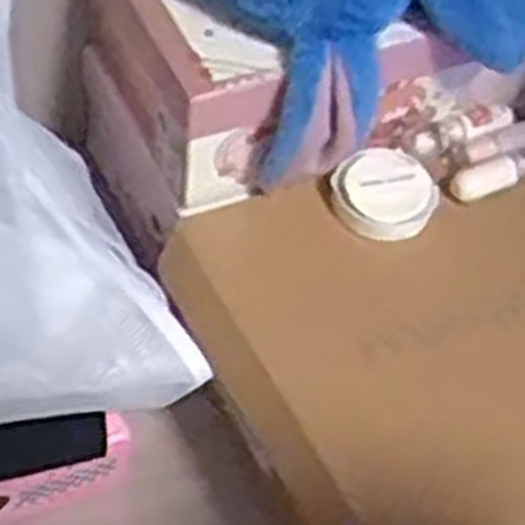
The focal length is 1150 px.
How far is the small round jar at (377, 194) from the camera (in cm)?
71.9
